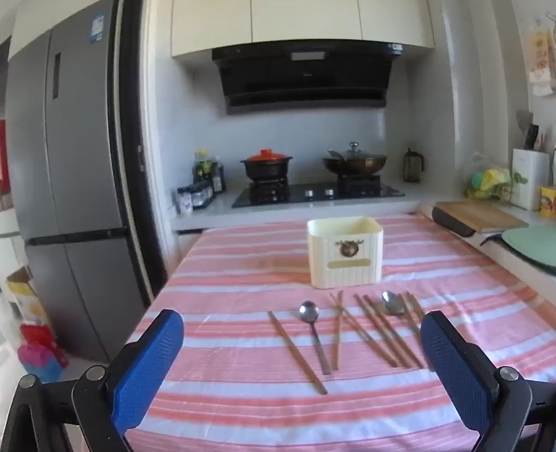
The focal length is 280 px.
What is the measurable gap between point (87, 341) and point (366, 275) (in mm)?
1552

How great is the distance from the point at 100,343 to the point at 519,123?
7.730 feet

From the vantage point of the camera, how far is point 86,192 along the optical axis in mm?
1007

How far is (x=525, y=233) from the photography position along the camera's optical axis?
22.50 inches

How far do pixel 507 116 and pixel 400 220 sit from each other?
2.270 ft

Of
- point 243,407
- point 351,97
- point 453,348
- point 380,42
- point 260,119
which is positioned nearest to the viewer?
point 453,348

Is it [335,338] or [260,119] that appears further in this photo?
[260,119]

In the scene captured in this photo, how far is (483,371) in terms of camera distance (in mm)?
60

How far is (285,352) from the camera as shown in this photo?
0.427m

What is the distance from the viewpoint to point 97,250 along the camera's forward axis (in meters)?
1.081

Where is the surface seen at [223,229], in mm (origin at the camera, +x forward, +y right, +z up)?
(1074, -210, -12)

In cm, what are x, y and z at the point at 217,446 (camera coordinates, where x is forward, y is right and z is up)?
(26.0, -8.0, -26.4)

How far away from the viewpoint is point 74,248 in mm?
1086

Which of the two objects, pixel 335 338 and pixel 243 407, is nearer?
pixel 243 407

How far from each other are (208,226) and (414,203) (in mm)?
832

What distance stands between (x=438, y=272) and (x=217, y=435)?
1.923ft

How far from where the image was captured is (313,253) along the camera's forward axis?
1.947 feet

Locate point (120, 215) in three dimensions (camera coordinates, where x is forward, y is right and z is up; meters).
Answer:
(1.032, -0.645, 0.044)

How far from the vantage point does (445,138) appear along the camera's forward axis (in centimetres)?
112.7

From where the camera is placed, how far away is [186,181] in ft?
4.343

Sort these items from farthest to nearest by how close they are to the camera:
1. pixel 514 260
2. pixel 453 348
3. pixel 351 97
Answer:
pixel 351 97 → pixel 514 260 → pixel 453 348

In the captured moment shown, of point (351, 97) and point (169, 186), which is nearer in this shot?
point (169, 186)

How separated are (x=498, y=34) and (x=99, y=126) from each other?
5.640 feet
